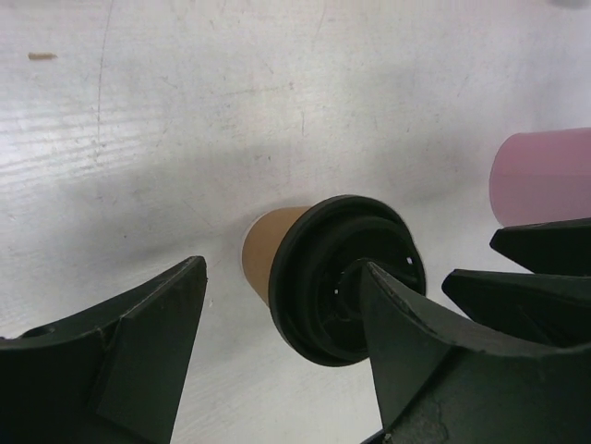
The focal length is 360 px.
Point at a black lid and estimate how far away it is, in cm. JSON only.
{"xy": [347, 231], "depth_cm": 16.8}
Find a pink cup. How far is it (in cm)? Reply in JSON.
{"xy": [540, 175], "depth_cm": 32.9}
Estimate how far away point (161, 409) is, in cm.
10.4
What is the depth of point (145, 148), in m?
0.217
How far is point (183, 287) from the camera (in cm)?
12.2
